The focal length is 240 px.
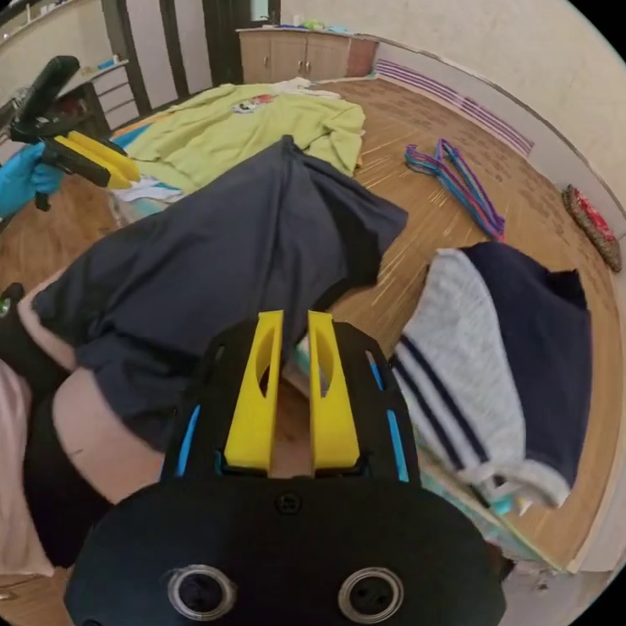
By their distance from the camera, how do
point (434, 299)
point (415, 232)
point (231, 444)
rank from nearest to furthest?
1. point (231, 444)
2. point (434, 299)
3. point (415, 232)

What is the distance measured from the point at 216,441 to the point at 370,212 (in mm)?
476

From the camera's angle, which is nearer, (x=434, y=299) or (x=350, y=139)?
(x=434, y=299)

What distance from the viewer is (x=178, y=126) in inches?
19.75

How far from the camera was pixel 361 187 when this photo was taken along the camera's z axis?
454mm

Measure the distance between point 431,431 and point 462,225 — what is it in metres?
0.536

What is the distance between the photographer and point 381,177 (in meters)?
0.546

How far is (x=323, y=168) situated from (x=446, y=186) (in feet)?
1.278

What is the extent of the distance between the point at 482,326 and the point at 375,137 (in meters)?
0.758

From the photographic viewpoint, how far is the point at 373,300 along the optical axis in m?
0.378

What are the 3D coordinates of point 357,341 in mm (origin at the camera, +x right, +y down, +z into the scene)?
(19, 12, 100)

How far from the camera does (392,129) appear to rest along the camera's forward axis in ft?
2.445

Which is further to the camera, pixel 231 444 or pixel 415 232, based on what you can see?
pixel 415 232

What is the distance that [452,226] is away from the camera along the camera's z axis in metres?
0.510

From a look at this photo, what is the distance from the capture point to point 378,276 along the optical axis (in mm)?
400

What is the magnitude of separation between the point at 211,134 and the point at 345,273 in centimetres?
52.6

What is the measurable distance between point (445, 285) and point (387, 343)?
11.9 cm

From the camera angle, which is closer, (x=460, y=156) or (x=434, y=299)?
(x=434, y=299)

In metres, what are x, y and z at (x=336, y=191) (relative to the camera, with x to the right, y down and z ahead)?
(0.051, -0.242, 0.440)

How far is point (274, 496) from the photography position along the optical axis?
0.144 feet

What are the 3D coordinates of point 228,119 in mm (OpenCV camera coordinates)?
(-223, -555, 516)

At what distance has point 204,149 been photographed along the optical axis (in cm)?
45.6

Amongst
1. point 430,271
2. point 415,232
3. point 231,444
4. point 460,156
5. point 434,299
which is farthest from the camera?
point 460,156
